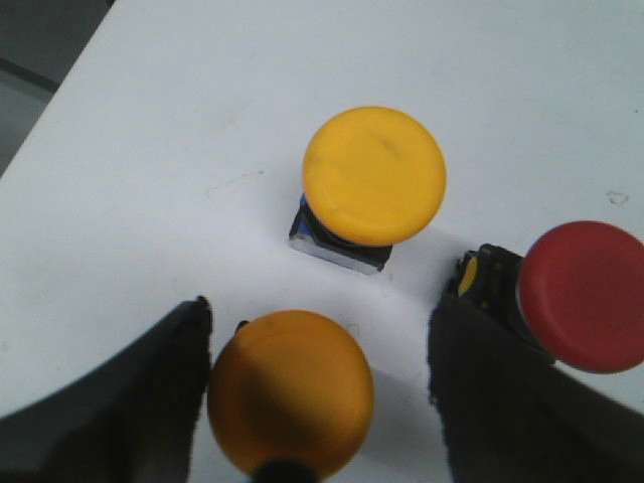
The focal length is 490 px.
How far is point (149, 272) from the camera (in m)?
0.190
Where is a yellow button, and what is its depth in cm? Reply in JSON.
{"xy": [293, 393], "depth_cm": 11.1}
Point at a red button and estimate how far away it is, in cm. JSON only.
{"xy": [584, 296], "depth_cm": 12.4}
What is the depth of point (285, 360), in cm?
11.3
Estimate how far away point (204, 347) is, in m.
0.115
